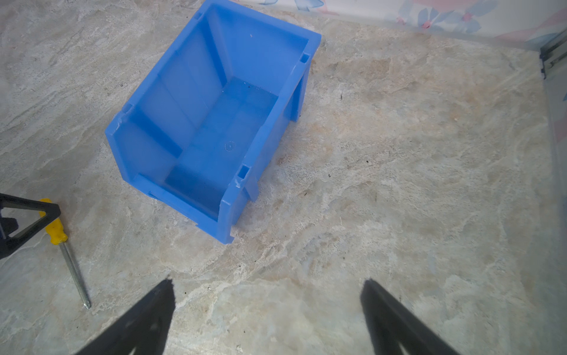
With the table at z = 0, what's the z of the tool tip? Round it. The tips are 18 cm up.
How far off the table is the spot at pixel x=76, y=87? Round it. It's 0 cm up.
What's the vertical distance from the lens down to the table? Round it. The camera is at 28 cm.
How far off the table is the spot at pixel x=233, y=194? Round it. It's 11 cm up.
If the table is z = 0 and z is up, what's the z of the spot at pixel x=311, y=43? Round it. It's 11 cm up.
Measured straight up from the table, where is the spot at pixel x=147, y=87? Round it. It's 11 cm up.
